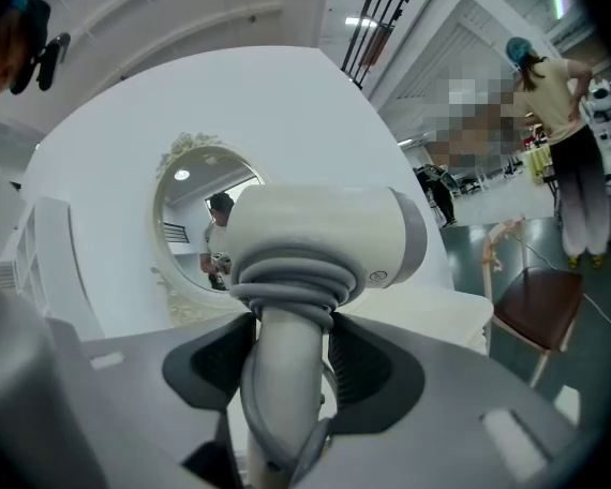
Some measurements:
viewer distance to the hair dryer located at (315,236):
82 mm
